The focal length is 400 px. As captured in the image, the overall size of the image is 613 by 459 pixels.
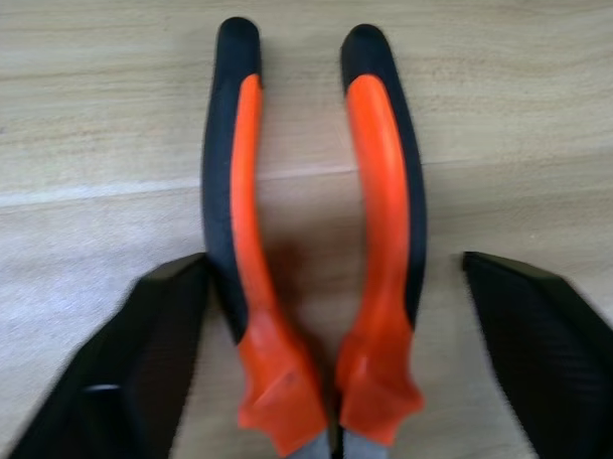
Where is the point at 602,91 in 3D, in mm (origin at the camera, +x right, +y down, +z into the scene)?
(95, -44, 128)

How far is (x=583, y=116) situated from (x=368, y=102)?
77 millimetres

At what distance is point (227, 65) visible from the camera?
0.096 meters

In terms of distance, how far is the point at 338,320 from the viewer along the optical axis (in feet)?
0.345

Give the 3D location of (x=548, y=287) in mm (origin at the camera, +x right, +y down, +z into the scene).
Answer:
(45, 11, 74)

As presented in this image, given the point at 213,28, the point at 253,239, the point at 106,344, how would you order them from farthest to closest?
the point at 213,28 > the point at 253,239 > the point at 106,344

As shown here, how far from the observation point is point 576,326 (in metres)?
0.066

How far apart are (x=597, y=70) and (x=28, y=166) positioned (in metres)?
0.174

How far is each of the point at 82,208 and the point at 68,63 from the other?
0.042 meters

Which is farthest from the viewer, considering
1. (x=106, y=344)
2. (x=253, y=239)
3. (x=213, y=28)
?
(x=213, y=28)

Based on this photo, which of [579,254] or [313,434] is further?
[579,254]

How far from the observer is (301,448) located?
0.083 meters

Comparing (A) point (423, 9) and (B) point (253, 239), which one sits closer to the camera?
(B) point (253, 239)

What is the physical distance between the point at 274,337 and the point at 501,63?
10.9 cm

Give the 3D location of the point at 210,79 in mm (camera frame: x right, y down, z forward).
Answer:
(-27, -43, 112)

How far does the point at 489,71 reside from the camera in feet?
0.407

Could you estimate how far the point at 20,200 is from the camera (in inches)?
4.02

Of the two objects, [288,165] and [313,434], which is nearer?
[313,434]

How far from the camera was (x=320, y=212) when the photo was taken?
4.30 inches

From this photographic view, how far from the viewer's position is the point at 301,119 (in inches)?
4.46

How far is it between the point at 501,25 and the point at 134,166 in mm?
122

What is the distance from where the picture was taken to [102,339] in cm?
6.4

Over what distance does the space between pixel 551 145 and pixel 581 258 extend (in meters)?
0.035
